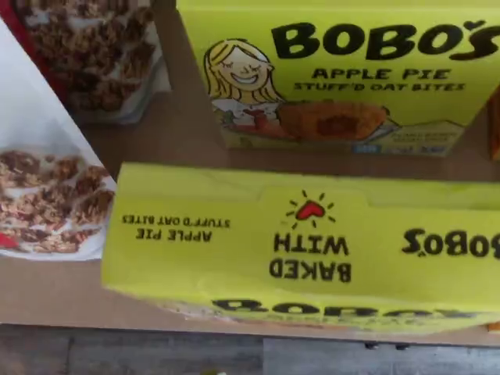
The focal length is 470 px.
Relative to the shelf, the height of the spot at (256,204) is 15.3 cm.
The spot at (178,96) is 0.0 cm above the shelf.
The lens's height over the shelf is 32.1 cm.
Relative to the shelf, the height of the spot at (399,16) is 14.6 cm.
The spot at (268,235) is 15.3 cm above the shelf.
